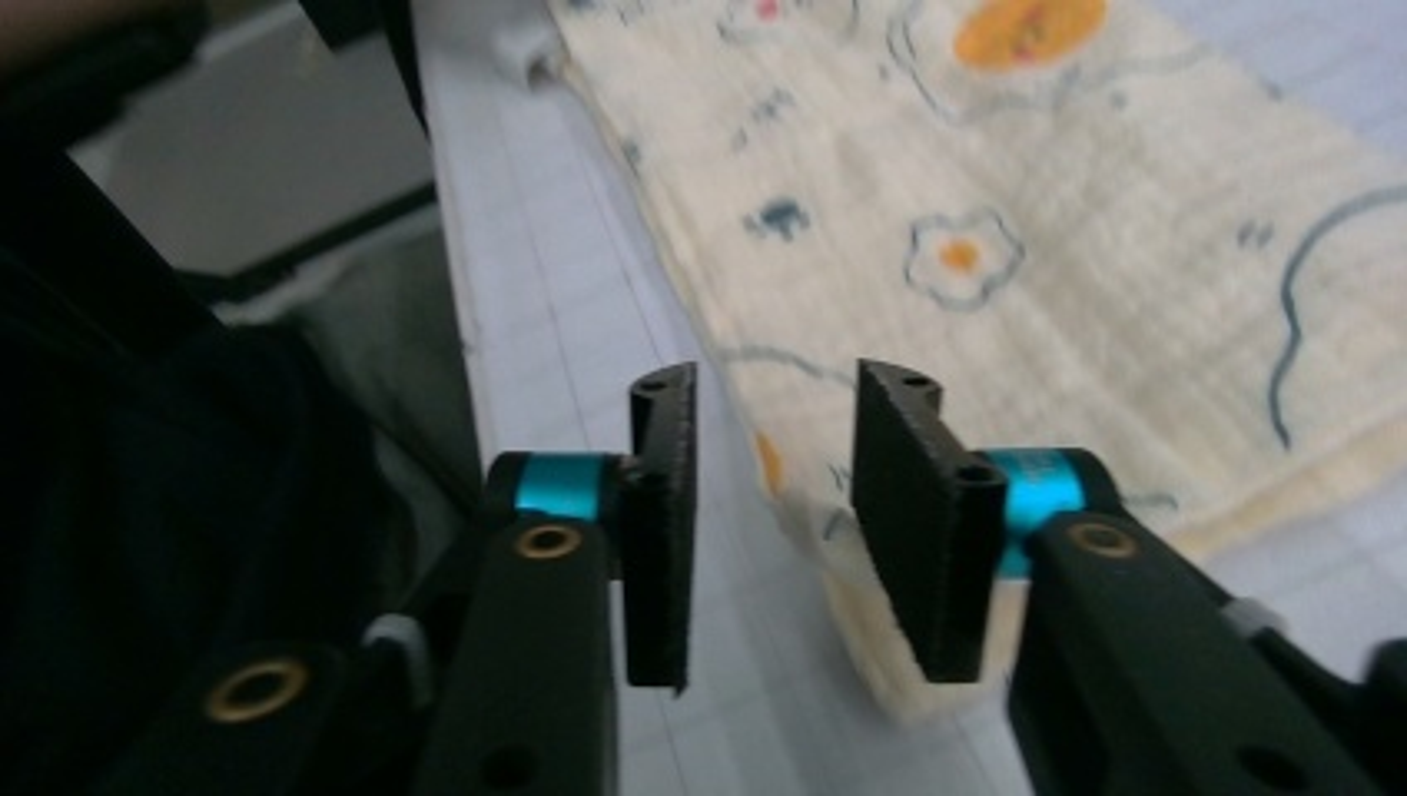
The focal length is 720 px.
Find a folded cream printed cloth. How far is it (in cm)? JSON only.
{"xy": [1063, 233], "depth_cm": 17.2}
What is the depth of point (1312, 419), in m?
0.132
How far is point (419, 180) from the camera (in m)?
1.420
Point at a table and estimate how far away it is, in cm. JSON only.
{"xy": [549, 333], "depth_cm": 20.3}
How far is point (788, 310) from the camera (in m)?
0.183
